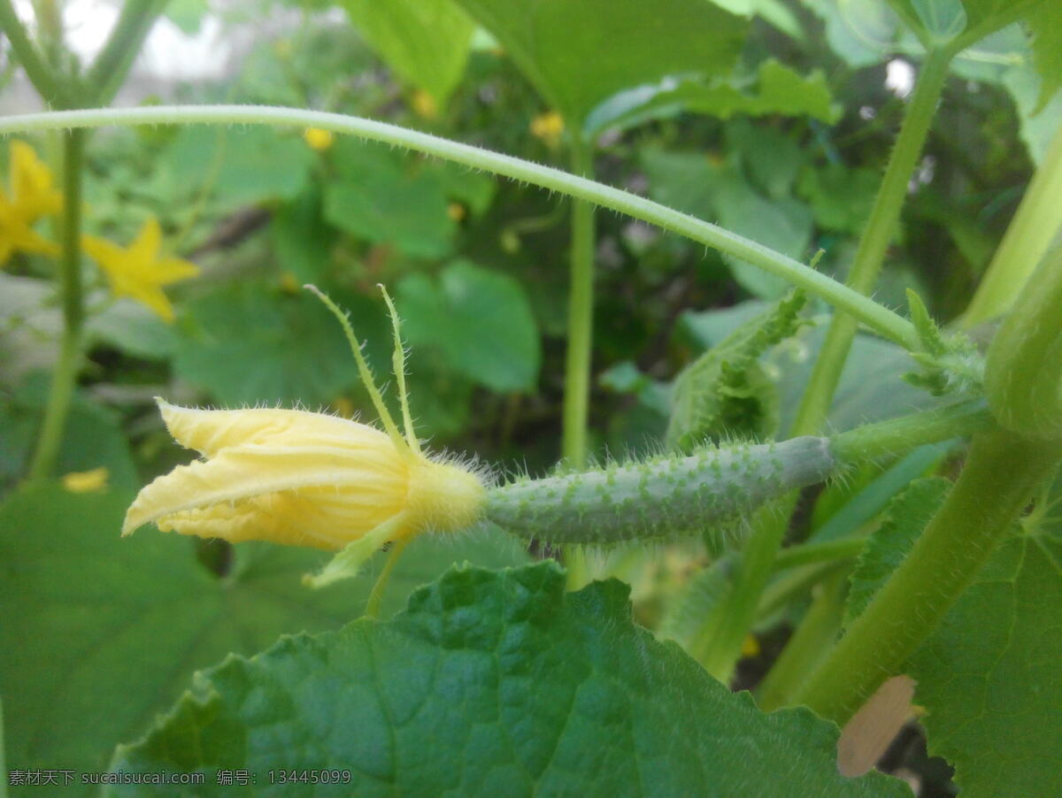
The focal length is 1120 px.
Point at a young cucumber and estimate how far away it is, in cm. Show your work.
Position in the image: (657, 494)
Edges: (492, 519), (835, 462)
Span in pixels = sqrt((835 - 492)**2 + (519 - 462)**2) = 348 px
Real span ~ 3.8 cm
Depth = focal length * real span / span in pixels = 1120 * 3.8 / 348 = 12.2 cm
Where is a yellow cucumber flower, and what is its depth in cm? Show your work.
Position in the image: (310, 478)
Edges: (144, 487), (482, 480)
Span in pixels = sqrt((482 - 144)**2 + (487 - 480)**2) = 338 px
Real span ~ 3.9 cm
Depth = focal length * real span / span in pixels = 1120 * 3.9 / 338 = 12.9 cm
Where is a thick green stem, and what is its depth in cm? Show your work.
Position in the image: (827, 364)
Edges: (717, 674), (942, 54)
Span in pixels = sqrt((942 - 717)**2 + (674 - 54)**2) = 660 px
Real span ~ 9.5 cm
Depth = focal length * real span / span in pixels = 1120 * 9.5 / 660 = 16.1 cm
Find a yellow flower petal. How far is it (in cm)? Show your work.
Position in the image: (261, 429)
Edges: (164, 422), (384, 433)
Span in pixels = sqrt((384 - 164)**2 + (433 - 422)**2) = 220 px
Real span ~ 2.5 cm
Depth = focal length * real span / span in pixels = 1120 * 2.5 / 220 = 12.7 cm
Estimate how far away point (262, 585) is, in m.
0.19
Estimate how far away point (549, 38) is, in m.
0.20
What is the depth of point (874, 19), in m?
0.22
